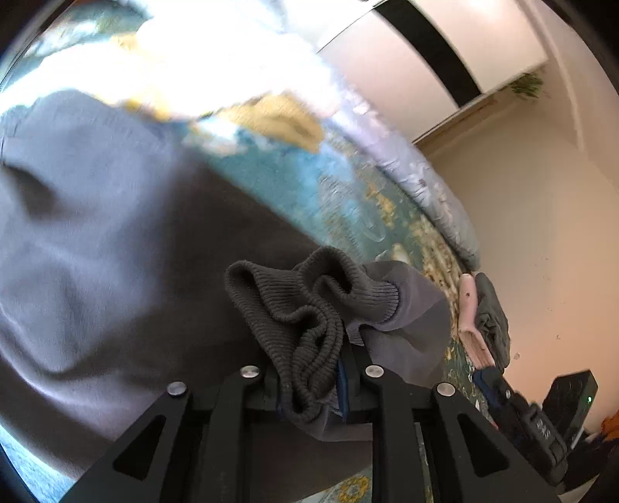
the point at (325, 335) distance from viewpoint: 10.1cm
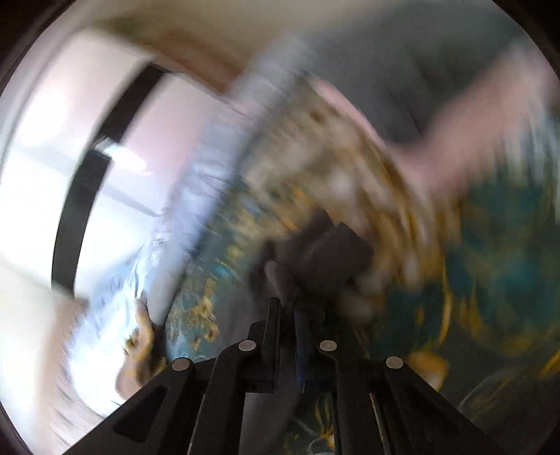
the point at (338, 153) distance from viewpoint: 24.4cm
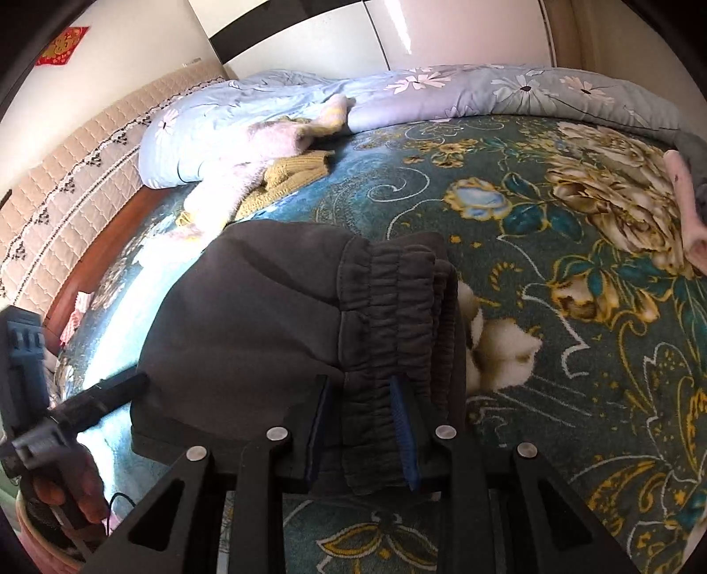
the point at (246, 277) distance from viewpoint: 14.9cm
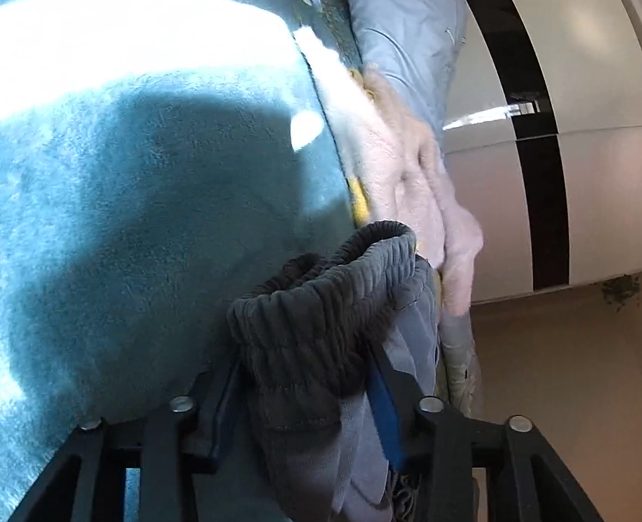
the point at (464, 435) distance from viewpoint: 6.3cm
